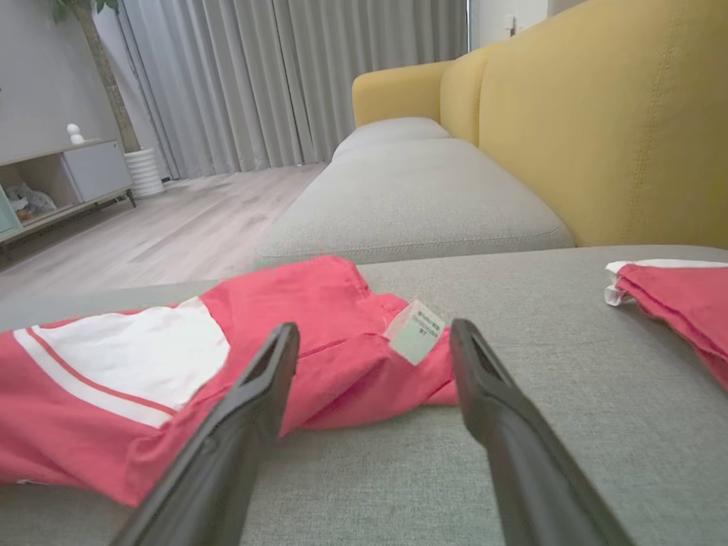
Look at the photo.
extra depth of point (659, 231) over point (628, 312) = 23.1 cm
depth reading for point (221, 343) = 27.7 cm
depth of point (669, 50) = 45.1 cm
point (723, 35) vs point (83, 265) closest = Point (723, 35)
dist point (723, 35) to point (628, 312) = 39.1 cm
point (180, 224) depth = 225.0 cm
